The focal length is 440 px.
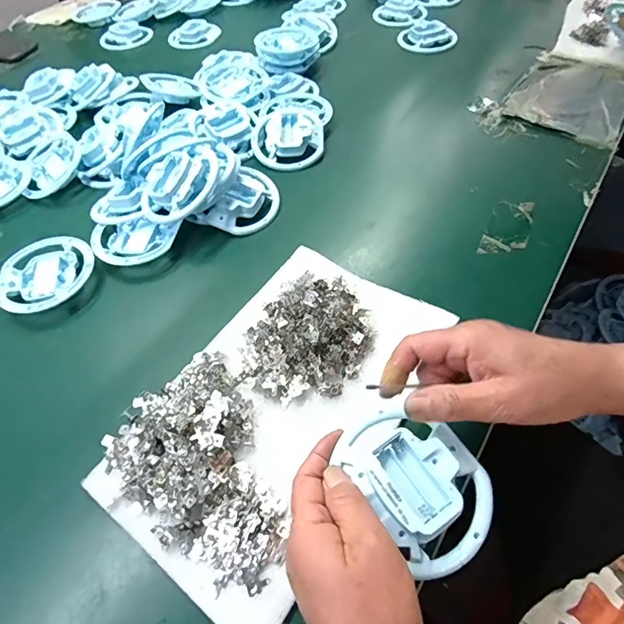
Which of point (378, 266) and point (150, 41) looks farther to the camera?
point (150, 41)

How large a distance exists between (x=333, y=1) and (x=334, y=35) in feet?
0.57

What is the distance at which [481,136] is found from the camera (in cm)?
62.2

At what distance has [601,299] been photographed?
84.8cm

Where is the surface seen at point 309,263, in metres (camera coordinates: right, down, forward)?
(-0.003, -0.053, 0.471)

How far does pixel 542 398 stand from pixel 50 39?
3.810ft

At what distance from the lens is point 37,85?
27.93 inches

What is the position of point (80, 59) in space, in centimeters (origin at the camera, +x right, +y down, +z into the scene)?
(-48.2, -52.6, 88.5)

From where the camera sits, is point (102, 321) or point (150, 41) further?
point (150, 41)

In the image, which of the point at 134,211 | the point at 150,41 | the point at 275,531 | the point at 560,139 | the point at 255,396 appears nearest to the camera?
the point at 275,531

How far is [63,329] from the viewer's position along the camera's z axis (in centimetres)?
46.0

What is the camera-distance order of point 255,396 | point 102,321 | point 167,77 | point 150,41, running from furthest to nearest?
point 150,41 > point 167,77 > point 102,321 > point 255,396

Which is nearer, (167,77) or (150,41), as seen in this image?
(167,77)

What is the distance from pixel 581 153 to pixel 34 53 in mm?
1037

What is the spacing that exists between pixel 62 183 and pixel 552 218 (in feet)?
2.08

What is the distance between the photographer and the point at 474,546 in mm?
271

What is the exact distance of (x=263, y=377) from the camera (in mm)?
390

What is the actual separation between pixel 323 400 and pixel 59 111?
65.3 cm

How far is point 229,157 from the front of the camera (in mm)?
526

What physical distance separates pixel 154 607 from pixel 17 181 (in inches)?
22.63

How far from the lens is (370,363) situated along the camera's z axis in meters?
0.39

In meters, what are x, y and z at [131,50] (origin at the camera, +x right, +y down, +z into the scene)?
(-0.371, -0.537, 0.875)

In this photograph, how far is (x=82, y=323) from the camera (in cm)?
46.3
